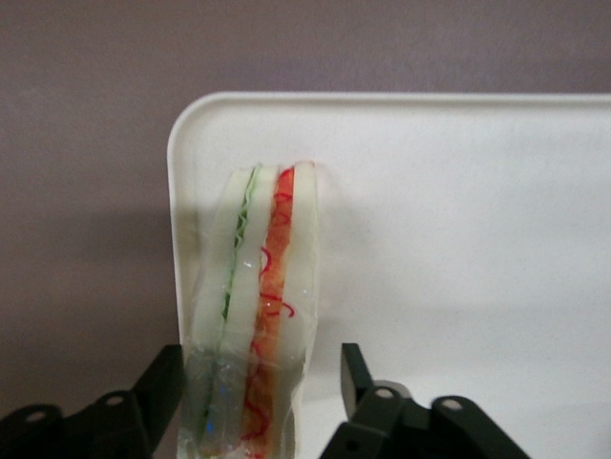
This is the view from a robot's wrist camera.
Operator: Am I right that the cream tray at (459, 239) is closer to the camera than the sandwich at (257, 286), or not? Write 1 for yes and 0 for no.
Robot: 0
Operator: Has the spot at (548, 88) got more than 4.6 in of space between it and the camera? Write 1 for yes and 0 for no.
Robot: 1
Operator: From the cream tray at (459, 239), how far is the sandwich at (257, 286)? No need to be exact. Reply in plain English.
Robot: Straight-line distance, the cream tray at (459, 239) to the sandwich at (257, 286): 12 cm.
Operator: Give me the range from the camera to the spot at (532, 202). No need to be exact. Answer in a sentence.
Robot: Along the camera's viewing axis, the spot at (532, 202) is 21 cm out.
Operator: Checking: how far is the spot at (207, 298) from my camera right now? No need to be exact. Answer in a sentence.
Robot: Seen from the camera, the spot at (207, 298) lies at a depth of 16 cm.
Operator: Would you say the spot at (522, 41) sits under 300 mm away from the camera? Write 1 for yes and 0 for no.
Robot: 1
